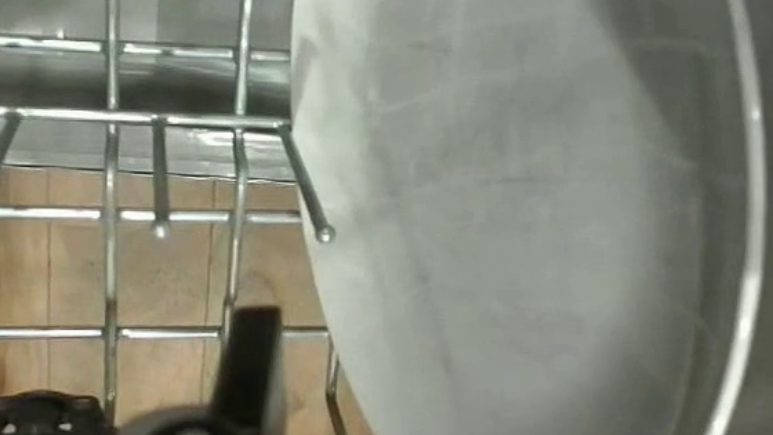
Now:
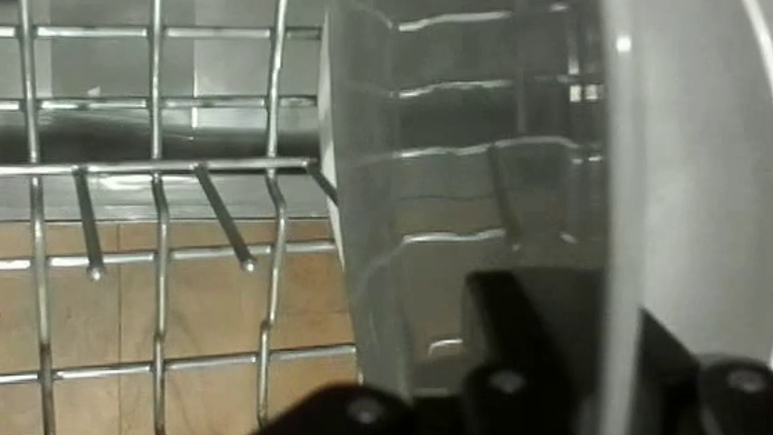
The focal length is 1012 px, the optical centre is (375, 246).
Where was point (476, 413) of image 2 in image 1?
on the gripper
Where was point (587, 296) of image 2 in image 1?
moved
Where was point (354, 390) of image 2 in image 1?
on the gripper
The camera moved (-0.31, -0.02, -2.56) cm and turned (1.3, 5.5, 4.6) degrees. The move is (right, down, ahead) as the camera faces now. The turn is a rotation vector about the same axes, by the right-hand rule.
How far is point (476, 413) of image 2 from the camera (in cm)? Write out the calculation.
In image 1: it moves with the camera, so can't triangulate
Depth ≈ 12.2 cm
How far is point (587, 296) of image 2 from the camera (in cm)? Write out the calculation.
In image 1: it moved, so can't triangulate
Depth ≈ 13.7 cm
